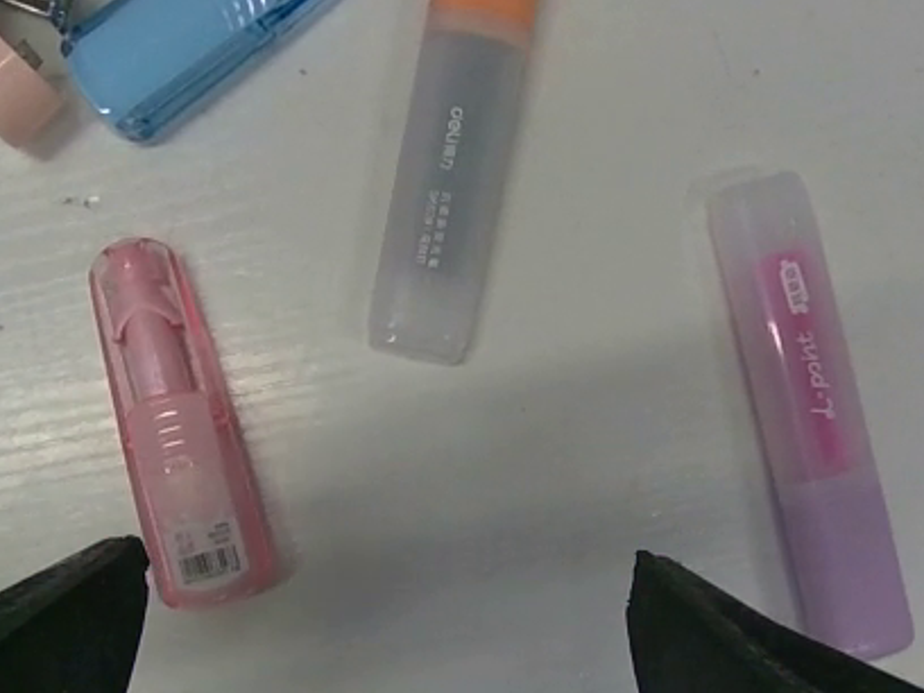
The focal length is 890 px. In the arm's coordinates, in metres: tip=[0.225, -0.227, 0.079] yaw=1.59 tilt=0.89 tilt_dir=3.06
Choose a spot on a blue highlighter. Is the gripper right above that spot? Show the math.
Blue highlighter: pixel (152, 55)
Spot straight below the gripper: (359, 540)
Offset right in the picture ≈ -0.046 m
Offset up in the picture ≈ 0.106 m
Picture right, in the arm's axes = (cos(yaw), sin(yaw)) = (cos(1.59), sin(1.59)) = (-0.019, 1.000)
Picture up, in the arm's axes = (-sin(yaw), cos(yaw)) = (-1.000, -0.019)
Move = offset right · picture right + offset up · picture up = -0.046 · (-0.019, 1.000) + 0.106 · (-1.000, -0.019) = (-0.105, -0.048) m
Target = tip + move = (0.225, -0.227) + (-0.105, -0.048) = (0.120, -0.275) m
Length of the move = √((-0.105)² + (-0.048)²) = 0.115 m
Lined up (within 0.02 m)? 0.115 ≥ 0.02, so no
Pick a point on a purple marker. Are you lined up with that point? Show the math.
Purple marker: pixel (762, 223)
Spot straight below the gripper: (359, 540)
Offset right in the picture ≈ 0.096 m
Offset up in the picture ≈ 0.077 m
Picture right, in the arm's axes = (cos(yaw), sin(yaw)) = (cos(1.59), sin(1.59)) = (-0.019, 1.000)
Picture up, in the arm's axes = (-sin(yaw), cos(yaw)) = (-1.000, -0.019)
Move = offset right · picture right + offset up · picture up = 0.096 · (-0.019, 1.000) + 0.077 · (-1.000, -0.019) = (-0.079, 0.095) m
Target = tip + move = (0.225, -0.227) + (-0.079, 0.095) = (0.146, -0.132) m
Length of the move = √((-0.079)² + 0.095²) = 0.124 m
Lined up (within 0.02 m)? 0.124 ≥ 0.02, so no
